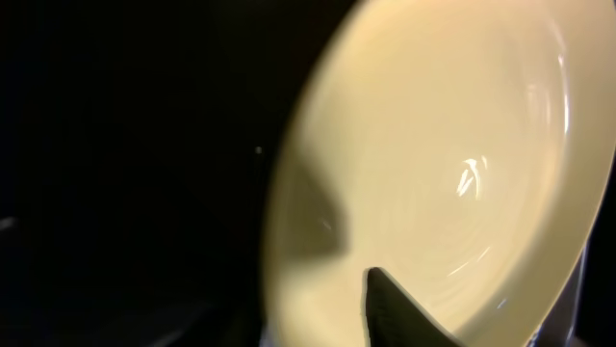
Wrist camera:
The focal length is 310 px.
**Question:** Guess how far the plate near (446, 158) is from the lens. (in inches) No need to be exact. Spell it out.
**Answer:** five inches

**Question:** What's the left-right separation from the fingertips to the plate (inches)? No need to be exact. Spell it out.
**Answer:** right: two inches

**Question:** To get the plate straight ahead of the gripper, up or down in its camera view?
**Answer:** up

